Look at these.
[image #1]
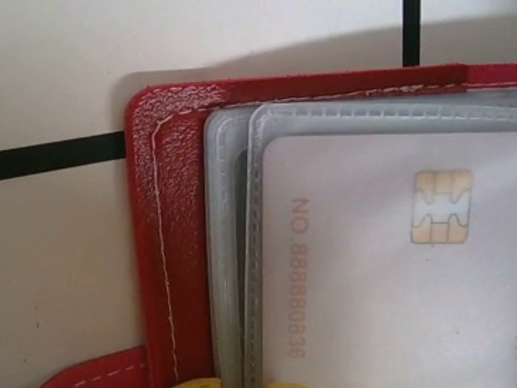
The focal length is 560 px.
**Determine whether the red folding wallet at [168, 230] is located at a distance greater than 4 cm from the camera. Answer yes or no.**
yes

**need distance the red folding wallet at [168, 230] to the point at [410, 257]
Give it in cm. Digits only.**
3.7

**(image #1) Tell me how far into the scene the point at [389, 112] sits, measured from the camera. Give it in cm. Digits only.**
8.5

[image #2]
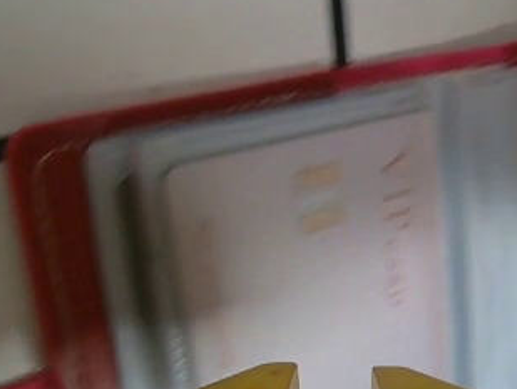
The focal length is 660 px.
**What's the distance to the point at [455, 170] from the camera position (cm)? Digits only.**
13.4

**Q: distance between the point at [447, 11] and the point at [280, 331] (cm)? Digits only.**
7.3

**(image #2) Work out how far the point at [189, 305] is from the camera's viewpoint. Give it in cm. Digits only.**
11.6

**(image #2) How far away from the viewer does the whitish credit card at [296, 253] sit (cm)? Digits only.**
12.1

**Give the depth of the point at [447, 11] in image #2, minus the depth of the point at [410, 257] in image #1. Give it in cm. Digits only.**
4.7

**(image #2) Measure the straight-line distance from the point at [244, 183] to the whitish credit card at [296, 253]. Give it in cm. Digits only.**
1.7

